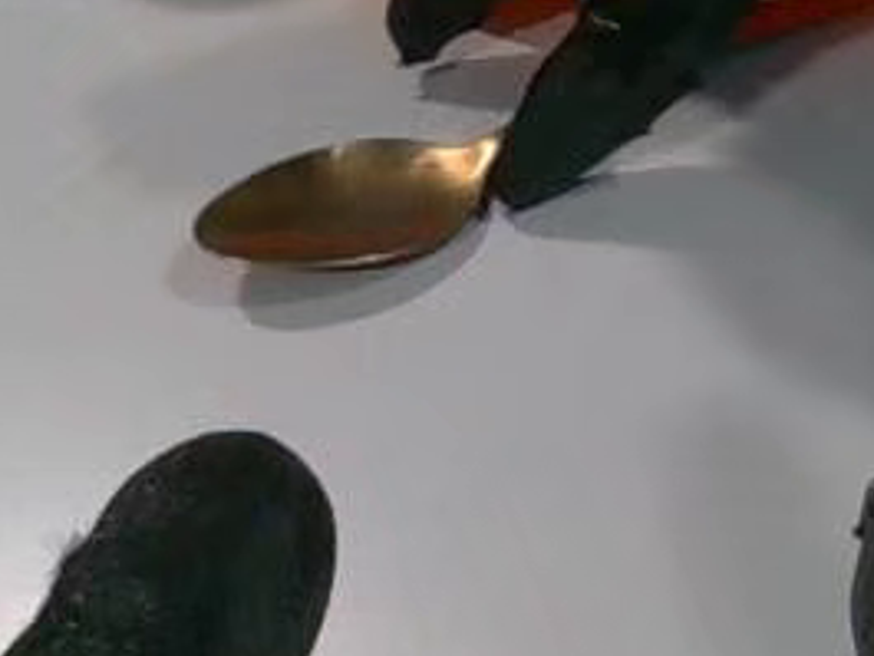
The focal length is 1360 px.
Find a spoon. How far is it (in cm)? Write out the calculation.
Position in the image: (377, 202)
Edge pixels: (201, 212), (488, 198)
Apparent size = sqrt((488 - 201)^2 + (212 - 198)^2) = 287 px
Real size ≈ 6.2 cm
Distance from the camera = focal length * real size / apparent size = 1360 * 6.2 / 287 = 29.4 cm
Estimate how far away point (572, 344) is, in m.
0.272
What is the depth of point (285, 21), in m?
0.350
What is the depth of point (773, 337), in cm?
26.7
